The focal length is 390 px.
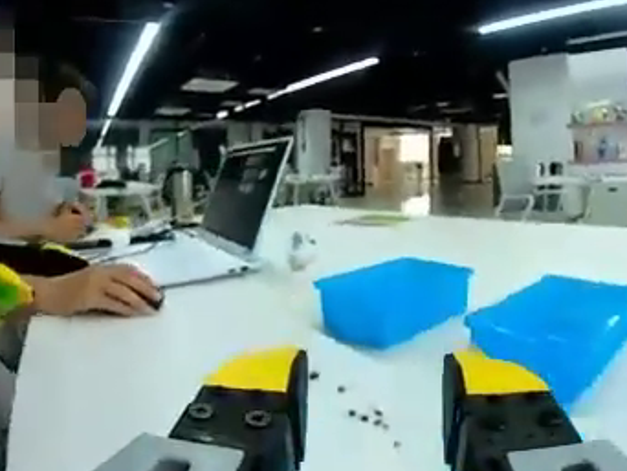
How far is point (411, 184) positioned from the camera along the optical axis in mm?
4722

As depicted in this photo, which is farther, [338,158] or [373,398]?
[338,158]

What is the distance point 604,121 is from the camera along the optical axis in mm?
2903

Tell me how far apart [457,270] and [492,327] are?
19.0 cm

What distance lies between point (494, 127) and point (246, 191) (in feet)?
15.521

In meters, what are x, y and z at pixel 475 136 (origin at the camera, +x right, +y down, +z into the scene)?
(2.058, -1.234, 4.509)

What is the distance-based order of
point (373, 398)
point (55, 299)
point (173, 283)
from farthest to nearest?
point (173, 283), point (55, 299), point (373, 398)

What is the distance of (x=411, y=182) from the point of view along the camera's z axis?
471.9 cm

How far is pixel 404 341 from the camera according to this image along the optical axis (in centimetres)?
39.6

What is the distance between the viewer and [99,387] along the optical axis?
0.998 ft

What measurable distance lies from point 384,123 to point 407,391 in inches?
189.38

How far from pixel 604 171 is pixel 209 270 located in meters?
3.811

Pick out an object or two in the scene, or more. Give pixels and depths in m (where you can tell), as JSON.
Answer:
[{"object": "bins", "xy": [393, 297]}, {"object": "laptop", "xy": [241, 209], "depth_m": 0.794}]

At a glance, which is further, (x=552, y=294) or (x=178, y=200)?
(x=178, y=200)

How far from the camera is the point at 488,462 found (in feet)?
0.201

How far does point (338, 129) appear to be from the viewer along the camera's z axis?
4891 mm

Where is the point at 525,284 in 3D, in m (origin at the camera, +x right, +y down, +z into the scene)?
(0.309, 0.084, 0.514)

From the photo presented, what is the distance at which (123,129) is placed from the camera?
206.17 inches
